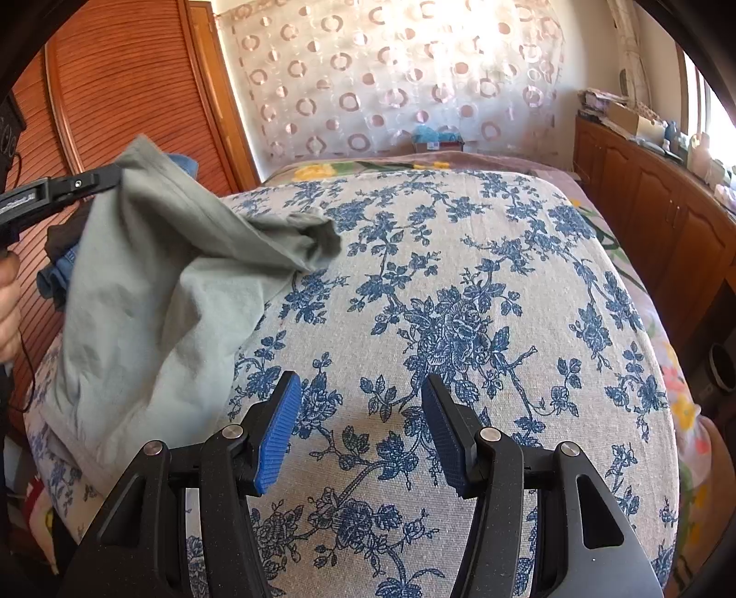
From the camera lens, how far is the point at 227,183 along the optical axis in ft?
3.801

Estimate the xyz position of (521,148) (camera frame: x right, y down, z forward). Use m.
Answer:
(1.091, -1.056, 1.479)

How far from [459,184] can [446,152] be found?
101.7cm

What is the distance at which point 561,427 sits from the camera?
0.321 feet

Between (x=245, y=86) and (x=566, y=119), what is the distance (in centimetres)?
233.1

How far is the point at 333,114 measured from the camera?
5.473 ft

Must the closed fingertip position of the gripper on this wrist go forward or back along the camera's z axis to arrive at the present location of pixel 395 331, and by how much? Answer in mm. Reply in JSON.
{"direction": "forward", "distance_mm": 29}

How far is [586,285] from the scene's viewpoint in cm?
15.1

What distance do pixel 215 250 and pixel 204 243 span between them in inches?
0.40

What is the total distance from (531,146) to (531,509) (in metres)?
2.092

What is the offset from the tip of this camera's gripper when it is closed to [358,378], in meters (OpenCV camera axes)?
(-0.002, 0.001, 0.012)

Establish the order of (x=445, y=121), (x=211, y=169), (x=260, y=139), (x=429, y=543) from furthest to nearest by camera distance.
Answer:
(x=260, y=139) → (x=445, y=121) → (x=211, y=169) → (x=429, y=543)

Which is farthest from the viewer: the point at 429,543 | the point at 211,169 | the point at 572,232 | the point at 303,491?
the point at 211,169

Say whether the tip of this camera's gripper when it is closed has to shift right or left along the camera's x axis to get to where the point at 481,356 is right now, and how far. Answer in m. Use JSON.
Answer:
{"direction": "right", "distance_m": 0.062}

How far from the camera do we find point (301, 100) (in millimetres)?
1623

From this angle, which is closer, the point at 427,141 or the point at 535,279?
the point at 535,279

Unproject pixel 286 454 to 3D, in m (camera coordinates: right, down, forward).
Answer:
(-0.034, 0.070, 0.116)

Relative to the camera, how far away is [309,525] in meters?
0.091

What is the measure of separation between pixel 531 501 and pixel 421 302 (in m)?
0.127

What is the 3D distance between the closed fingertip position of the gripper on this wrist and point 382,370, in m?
0.017

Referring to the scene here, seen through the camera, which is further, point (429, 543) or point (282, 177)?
point (282, 177)

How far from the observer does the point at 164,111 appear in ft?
2.327

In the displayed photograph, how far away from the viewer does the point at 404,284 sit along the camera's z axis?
18.4 cm

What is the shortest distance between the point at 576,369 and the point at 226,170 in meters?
1.440

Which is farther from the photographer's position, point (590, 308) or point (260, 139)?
point (260, 139)

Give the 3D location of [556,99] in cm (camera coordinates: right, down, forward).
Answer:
(128.3, -134.1, 113.2)

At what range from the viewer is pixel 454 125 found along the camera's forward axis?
1.551 m
